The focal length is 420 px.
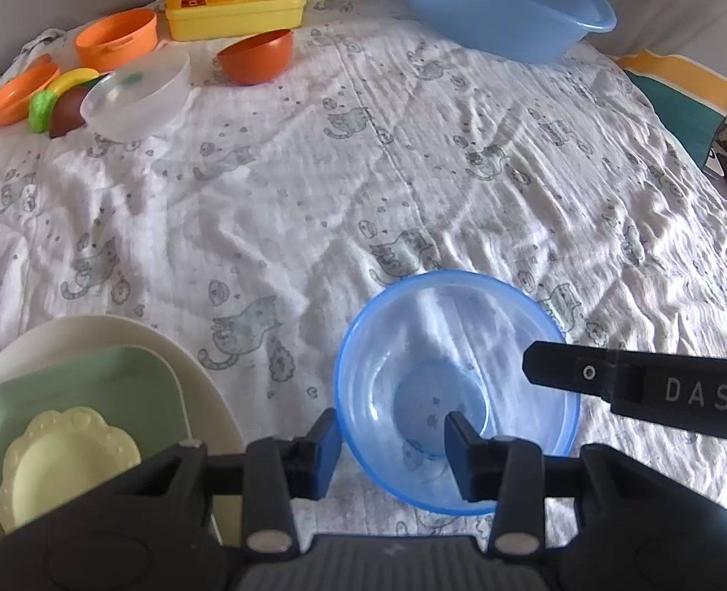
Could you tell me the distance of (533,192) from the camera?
0.958ft

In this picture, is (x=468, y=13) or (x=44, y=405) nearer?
(x=44, y=405)

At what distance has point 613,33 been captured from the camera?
1.655ft

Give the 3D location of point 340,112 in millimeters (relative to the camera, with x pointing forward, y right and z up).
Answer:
(313, -20, 146)

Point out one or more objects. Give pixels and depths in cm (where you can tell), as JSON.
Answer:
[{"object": "small yellow scalloped plate", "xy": [70, 458], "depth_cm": 15.6}, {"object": "orange bowls", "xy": [115, 38]}, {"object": "green square dish", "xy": [75, 385], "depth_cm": 17.3}, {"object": "frosted clear bowl", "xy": [138, 96]}, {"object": "cream plate", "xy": [104, 334], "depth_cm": 18.2}, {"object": "clear blue bowl", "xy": [456, 391]}]

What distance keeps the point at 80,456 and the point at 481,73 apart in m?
0.452

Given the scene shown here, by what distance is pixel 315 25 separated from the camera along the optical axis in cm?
38.4

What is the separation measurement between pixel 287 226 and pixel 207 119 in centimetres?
12.9

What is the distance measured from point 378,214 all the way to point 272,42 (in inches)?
6.76

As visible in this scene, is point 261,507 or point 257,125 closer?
point 261,507

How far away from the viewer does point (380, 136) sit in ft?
0.996

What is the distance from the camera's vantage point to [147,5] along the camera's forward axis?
40.7cm

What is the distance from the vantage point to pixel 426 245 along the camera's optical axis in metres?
0.252

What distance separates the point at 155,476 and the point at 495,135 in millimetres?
338

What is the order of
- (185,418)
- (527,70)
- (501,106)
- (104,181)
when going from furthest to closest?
(527,70) > (501,106) > (104,181) > (185,418)

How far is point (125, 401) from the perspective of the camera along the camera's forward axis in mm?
173

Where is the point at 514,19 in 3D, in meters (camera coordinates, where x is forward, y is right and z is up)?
(0.335, 0.144, 0.279)

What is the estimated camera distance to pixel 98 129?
0.811 ft
